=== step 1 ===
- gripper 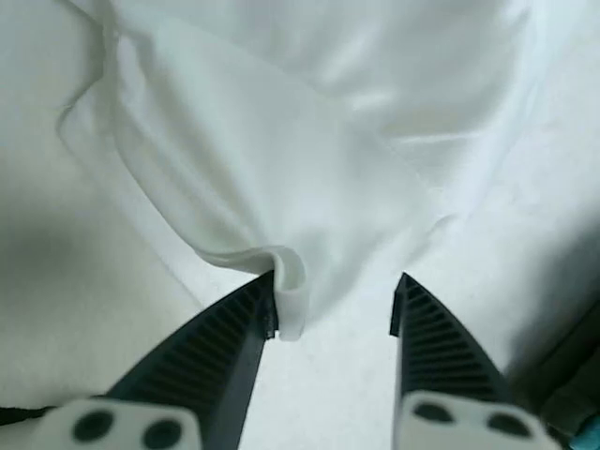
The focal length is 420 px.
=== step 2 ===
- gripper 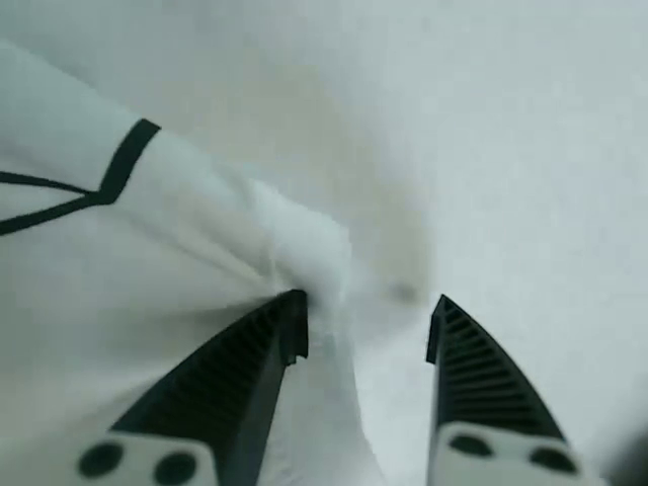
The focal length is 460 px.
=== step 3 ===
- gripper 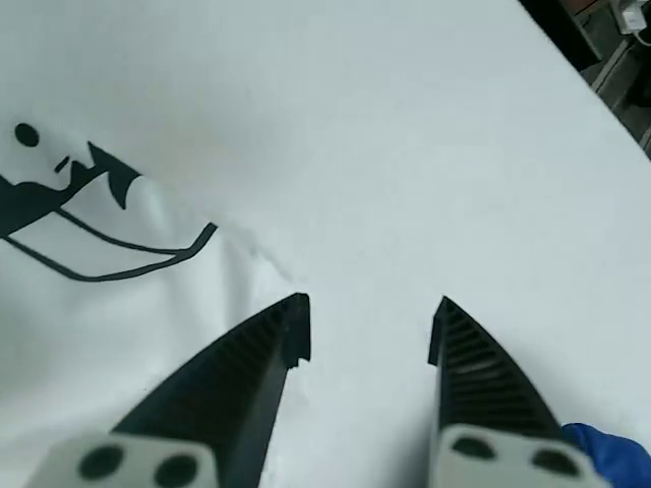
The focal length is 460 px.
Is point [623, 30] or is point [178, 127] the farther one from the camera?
Point [623, 30].
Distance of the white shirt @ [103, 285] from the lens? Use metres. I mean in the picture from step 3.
Approx. 0.193 m.
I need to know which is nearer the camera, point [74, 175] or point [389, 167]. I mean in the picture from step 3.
Point [74, 175].
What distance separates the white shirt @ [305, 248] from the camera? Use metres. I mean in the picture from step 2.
Approx. 0.119 m.
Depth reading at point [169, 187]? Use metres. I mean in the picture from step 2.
Approx. 0.112 m.
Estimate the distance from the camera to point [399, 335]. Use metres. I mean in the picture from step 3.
Approx. 0.236 m.
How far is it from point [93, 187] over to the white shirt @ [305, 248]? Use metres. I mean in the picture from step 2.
Approx. 0.053 m.
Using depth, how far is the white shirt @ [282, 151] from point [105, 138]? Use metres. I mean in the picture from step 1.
Approx. 0.066 m.
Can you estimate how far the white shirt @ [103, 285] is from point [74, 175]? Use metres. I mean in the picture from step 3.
Approx. 0.048 m.
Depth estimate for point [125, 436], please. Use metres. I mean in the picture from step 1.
Approx. 0.069 m.
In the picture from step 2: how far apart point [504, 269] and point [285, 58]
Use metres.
Approx. 0.081 m.
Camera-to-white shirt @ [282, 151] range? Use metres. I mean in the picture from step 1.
Approx. 0.167 m.
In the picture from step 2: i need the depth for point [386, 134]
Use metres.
Approx. 0.117 m.
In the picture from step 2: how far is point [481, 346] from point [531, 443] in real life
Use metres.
Approx. 0.030 m.
